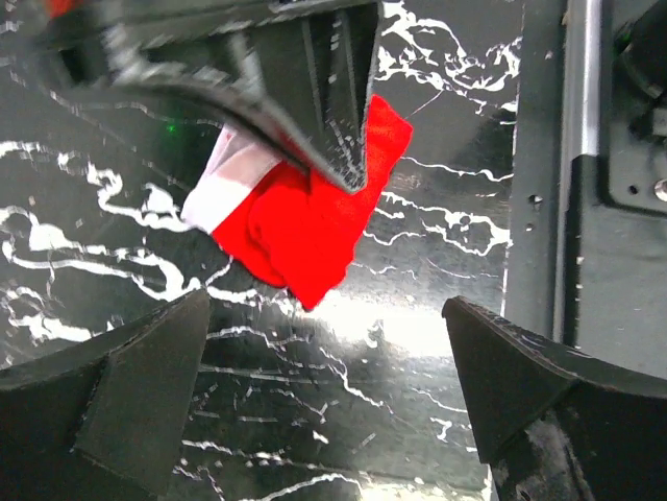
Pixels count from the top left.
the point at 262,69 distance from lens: 0.122m
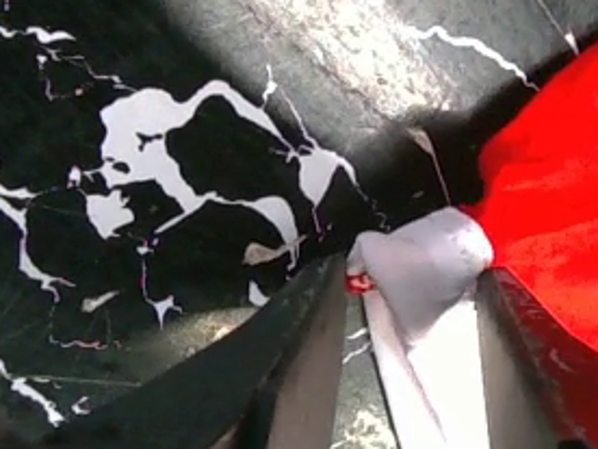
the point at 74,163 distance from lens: 0.130m
